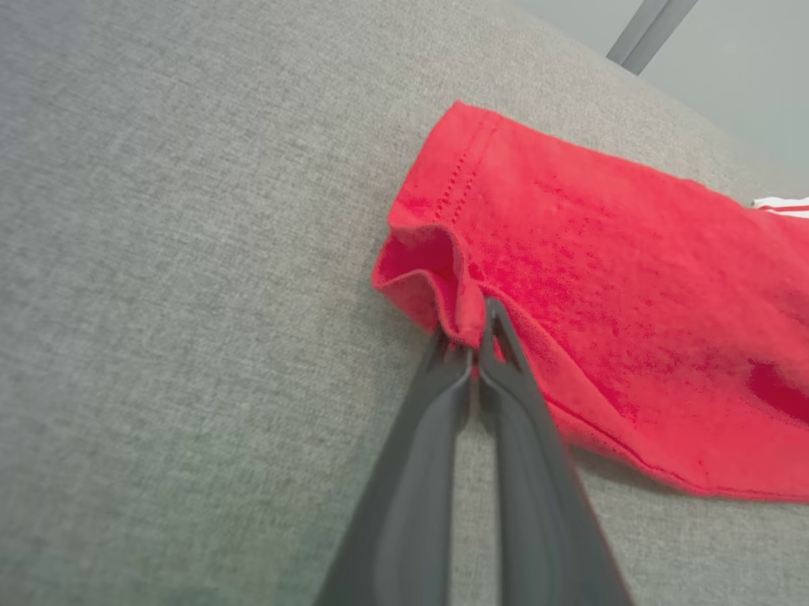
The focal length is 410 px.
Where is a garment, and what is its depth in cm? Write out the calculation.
Position in the image: (748, 364)
Endpoints: (661, 480), (735, 203)
Apparent size = √((735 − 661)² + (480 − 203)²) = 287 px
Physical size ≈ 9.6 cm
Distance = focal length × physical size / apparent size = 410 × 9.6 / 287 = 13.7 cm
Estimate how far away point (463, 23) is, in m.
0.241
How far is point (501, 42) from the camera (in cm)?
24.8
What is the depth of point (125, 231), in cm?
10.5
